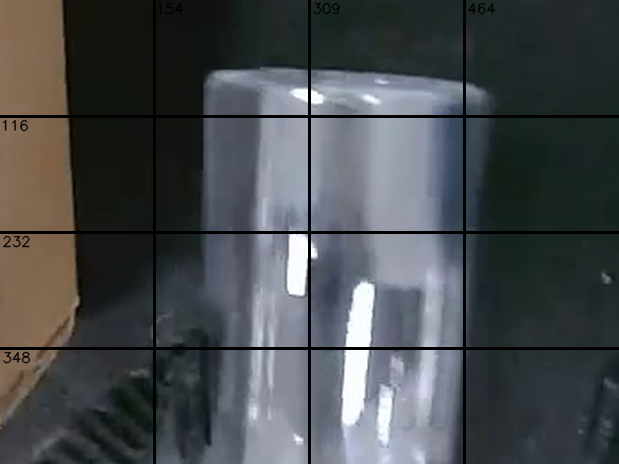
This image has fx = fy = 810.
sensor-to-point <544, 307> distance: 6 inches.
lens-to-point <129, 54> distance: 6 inches.
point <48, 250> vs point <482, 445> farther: Point <482, 445>.
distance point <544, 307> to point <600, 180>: 1 inch.
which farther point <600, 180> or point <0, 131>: Point <600, 180>.
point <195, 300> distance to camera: 6 inches.
